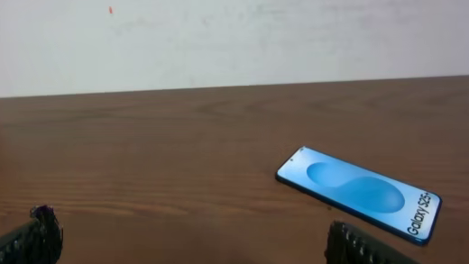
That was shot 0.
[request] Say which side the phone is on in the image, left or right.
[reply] right
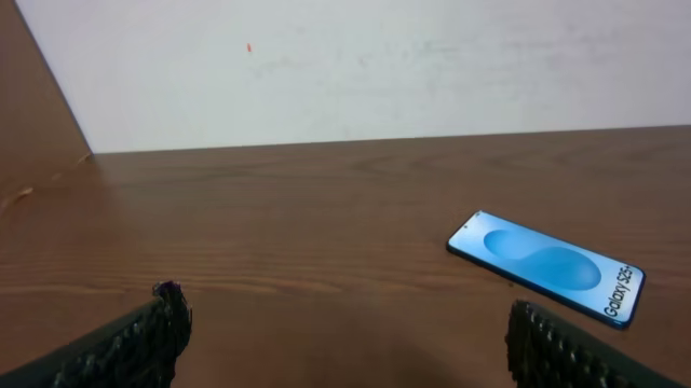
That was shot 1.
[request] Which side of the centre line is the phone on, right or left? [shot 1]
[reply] right
